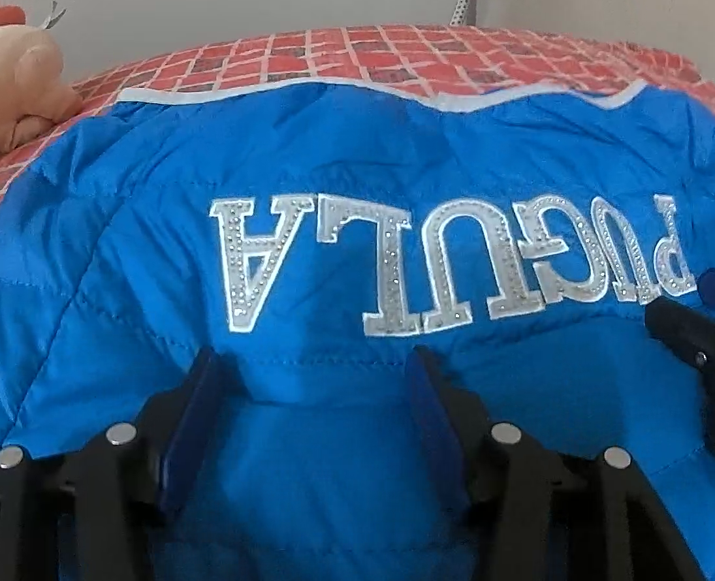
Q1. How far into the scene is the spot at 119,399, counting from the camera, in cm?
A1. 9.6

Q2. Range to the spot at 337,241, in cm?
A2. 13.5

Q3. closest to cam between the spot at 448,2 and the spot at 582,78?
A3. spot at 582,78

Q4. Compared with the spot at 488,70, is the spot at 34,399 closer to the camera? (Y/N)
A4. Y

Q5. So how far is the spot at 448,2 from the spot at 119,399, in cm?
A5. 95.1

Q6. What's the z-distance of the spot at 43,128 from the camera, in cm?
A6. 31.9

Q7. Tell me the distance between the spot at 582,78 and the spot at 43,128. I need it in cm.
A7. 60.5

